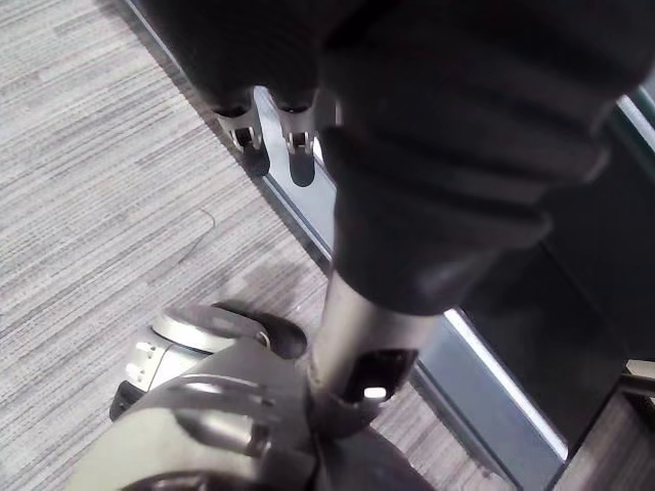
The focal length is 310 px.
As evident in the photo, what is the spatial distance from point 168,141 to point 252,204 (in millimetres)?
178

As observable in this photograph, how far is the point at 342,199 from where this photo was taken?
0.197ft

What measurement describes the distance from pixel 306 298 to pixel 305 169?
36.6 centimetres

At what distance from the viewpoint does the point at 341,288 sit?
71 millimetres

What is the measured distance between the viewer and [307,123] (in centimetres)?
16.9

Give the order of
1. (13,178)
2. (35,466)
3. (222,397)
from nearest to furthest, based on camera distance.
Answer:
(222,397)
(35,466)
(13,178)

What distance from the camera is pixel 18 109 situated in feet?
1.636

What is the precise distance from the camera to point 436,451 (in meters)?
0.571

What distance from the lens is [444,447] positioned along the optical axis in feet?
1.884

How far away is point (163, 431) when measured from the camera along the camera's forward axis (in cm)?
9.5

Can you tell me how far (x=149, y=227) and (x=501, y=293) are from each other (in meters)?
0.573

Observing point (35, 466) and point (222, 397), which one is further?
point (35, 466)

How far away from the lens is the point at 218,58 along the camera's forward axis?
91 mm

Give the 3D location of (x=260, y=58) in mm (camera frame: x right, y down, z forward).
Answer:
(-21, -55, 87)

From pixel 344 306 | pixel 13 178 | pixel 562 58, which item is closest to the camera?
pixel 562 58

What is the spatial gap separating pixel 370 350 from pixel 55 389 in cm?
58.7

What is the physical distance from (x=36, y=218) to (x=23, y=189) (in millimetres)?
52

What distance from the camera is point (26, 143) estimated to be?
0.493m

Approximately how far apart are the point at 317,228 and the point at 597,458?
76.2 cm

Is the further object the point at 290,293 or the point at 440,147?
the point at 290,293

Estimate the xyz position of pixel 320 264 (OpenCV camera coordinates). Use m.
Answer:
(-0.028, 0.018, 0.557)

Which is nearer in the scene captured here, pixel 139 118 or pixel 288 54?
pixel 288 54

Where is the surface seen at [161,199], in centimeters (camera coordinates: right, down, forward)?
(-29.4, -9.2, 52.0)
